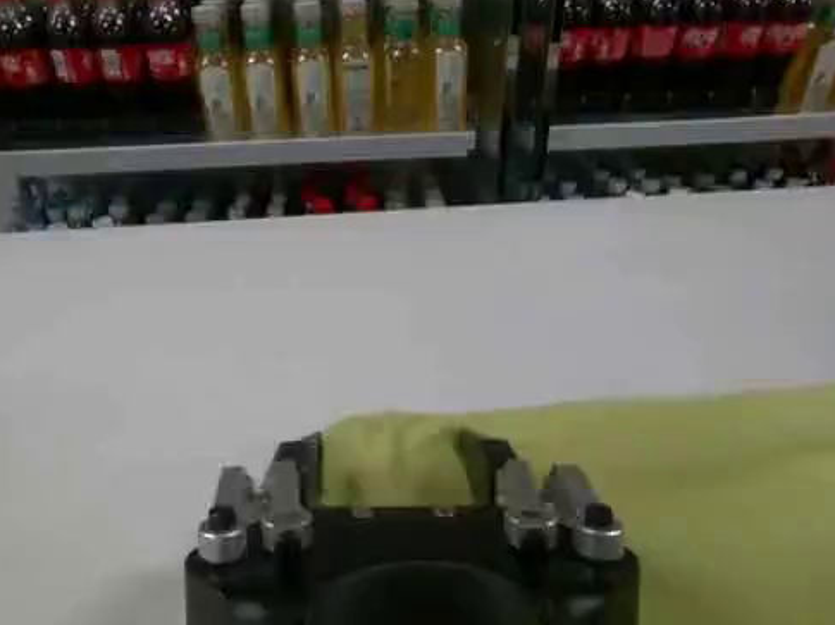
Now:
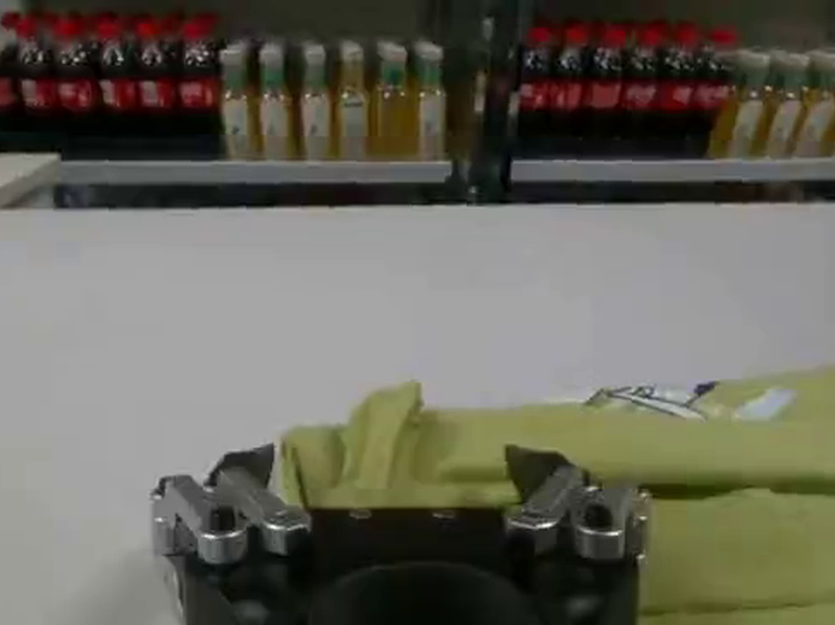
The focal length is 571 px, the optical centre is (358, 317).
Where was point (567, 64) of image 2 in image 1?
[612, 5]
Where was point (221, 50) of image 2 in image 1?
[194, 7]
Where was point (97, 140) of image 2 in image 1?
[53, 123]
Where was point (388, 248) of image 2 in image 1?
[431, 289]
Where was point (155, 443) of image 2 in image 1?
out of view
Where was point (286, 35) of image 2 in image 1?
out of view
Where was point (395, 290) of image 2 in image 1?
[455, 375]
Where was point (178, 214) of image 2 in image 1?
[134, 239]
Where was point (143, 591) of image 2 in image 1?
out of view
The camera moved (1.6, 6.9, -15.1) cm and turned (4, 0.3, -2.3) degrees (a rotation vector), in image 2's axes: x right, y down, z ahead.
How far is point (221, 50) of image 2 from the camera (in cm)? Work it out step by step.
Match in image 1: (194, 7)
Lens distortion: small
Corrected for the turn = (194, 7) rotated by (-4, -0.3, 2.3) degrees = (208, 50)
Disparity in x = 208 − 221 = -13 px
Pixels from centre = 208 − 358 = -150 px
Depth = (focal length × move right − pixels from centre × move ahead) / disparity = (571 × 1.6 − (-150) × (-15.1)) / (-13) = (913.6 − 2265) / (-13) = -1351.4 / (-13) = 104.0 cm
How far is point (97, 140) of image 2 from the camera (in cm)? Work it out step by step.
Match in image 1: (53, 123)
Lens distortion: small
Corrected for the turn = (53, 123) rotated by (-4, -0.3, 2.3) degrees = (63, 154)
Disparity in x = 63 − 97 = -34 px
Pixels from centre = 63 − 358 = -295 px
Depth = (focal length × move right − pixels from centre × move ahead) / disparity = (571 × 1.6 − (-295) × (-15.1)) / (-34) = (913.6 − 4454.5) / (-34) = -3540.9 / (-34) = 104.1 cm
